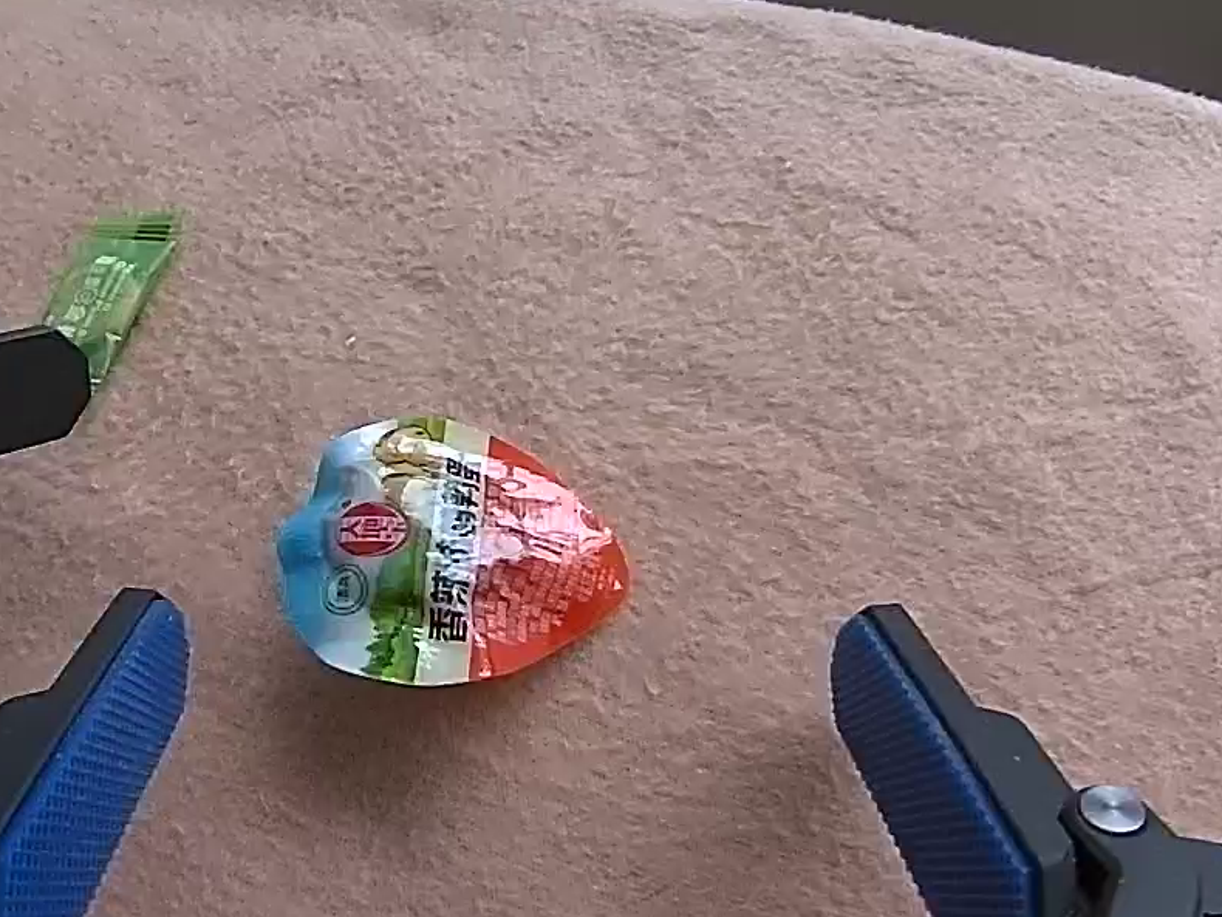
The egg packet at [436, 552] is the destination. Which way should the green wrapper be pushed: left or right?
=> Right
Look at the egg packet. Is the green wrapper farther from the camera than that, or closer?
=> Farther
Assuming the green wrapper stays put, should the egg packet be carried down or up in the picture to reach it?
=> Up
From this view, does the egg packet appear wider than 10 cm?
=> No
